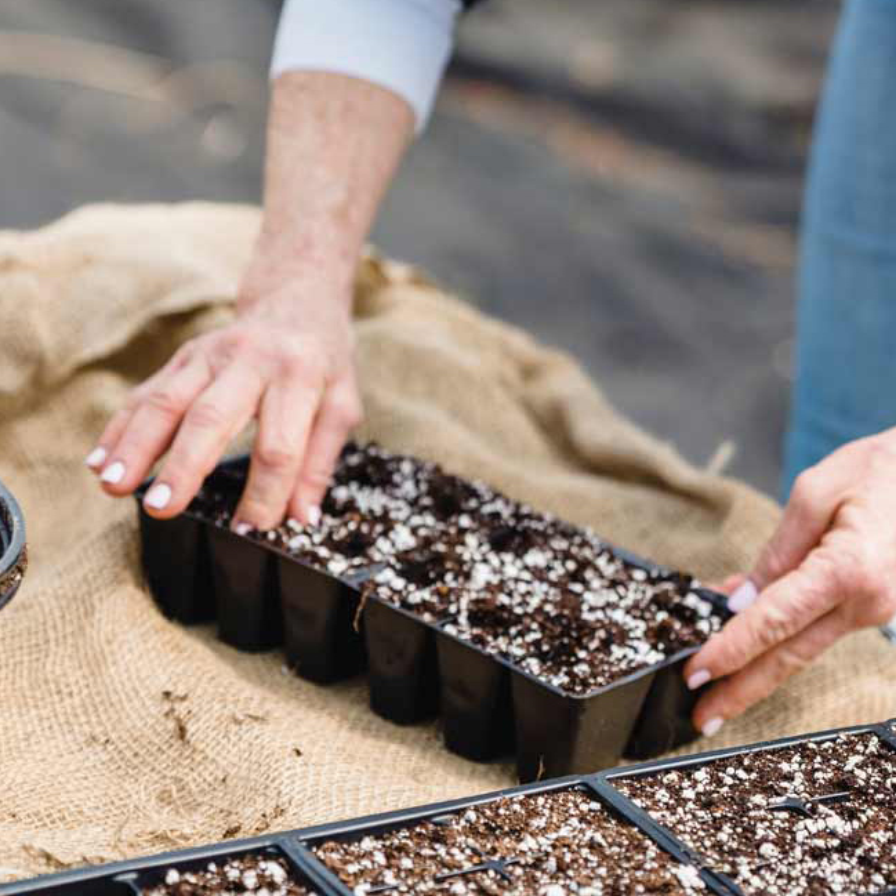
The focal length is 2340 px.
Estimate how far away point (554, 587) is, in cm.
99.5
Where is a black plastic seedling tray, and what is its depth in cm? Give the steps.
Pixel: (406, 649)
Endpoints: (145, 550), (688, 740)
Span in pixels = √((688 − 145)² + (740 − 550)²) = 575 px
Actual span ≈ 24.0 cm
Depth = focal length × actual span / span in pixels = 2340 × 24.0 / 575 = 97.7 cm
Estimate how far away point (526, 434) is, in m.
1.247
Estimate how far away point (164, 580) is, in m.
1.047
